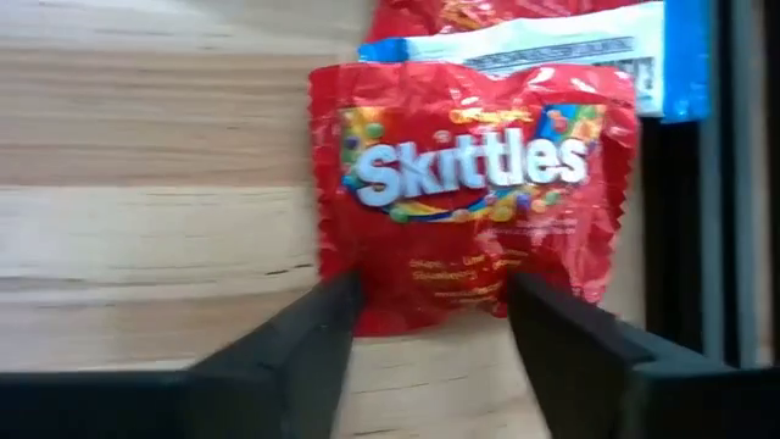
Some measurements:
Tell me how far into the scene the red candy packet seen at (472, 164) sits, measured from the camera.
about 85 millimetres

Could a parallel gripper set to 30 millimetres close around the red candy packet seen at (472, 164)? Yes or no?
no

